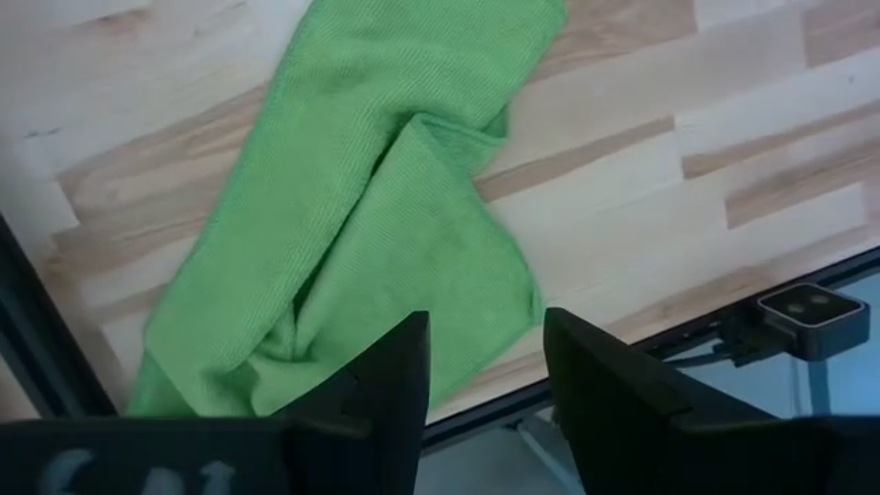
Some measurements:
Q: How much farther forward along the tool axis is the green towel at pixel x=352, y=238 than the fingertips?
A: 12.4 cm.
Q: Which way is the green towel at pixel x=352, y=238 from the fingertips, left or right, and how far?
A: Left 5.8 cm.
